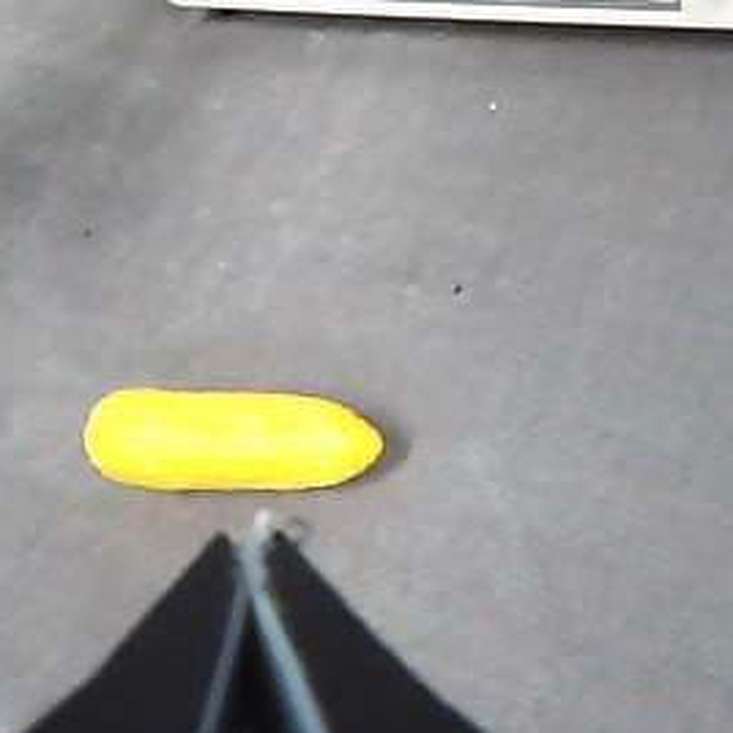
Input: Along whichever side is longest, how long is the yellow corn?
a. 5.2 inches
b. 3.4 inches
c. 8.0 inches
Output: a
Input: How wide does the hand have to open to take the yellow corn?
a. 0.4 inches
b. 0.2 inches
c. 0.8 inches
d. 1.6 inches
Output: d
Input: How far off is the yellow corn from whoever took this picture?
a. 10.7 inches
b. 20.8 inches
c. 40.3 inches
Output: b
